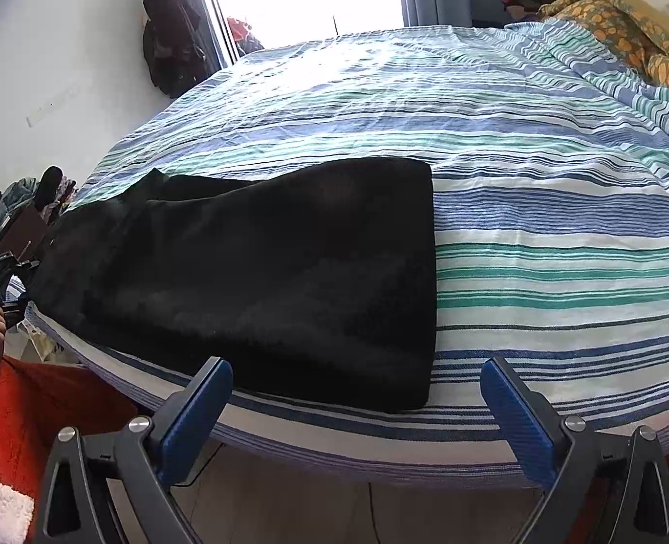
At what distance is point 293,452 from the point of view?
0.469 feet

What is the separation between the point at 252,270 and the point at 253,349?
2.46 inches

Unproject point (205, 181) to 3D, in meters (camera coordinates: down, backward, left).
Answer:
(-0.105, -0.317, 0.151)

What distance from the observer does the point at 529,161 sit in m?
0.227

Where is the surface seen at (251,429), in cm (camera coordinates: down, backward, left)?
(8.8, -15.0, 4.8)

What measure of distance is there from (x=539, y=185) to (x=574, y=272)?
9.3 centimetres

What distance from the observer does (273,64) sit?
105.8 cm

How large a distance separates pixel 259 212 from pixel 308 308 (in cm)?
9.7

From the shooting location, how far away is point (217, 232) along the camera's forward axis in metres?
0.239

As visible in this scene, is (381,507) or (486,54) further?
(486,54)

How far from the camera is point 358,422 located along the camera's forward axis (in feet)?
0.439

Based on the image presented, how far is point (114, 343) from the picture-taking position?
0.201m

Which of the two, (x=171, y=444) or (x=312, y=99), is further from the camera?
(x=312, y=99)

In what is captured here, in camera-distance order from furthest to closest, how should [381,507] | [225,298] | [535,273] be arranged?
1. [381,507]
2. [225,298]
3. [535,273]

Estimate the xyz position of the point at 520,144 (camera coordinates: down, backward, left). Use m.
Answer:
(-0.141, -0.263, -0.201)

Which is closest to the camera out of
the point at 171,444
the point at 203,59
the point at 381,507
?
the point at 171,444

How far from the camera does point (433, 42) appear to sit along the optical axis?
34.24 inches

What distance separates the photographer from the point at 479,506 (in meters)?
0.384

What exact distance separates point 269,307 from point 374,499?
0.499m

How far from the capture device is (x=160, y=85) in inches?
76.43

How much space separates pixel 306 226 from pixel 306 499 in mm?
549

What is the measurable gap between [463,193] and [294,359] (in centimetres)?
17.8

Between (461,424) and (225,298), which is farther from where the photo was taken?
(225,298)
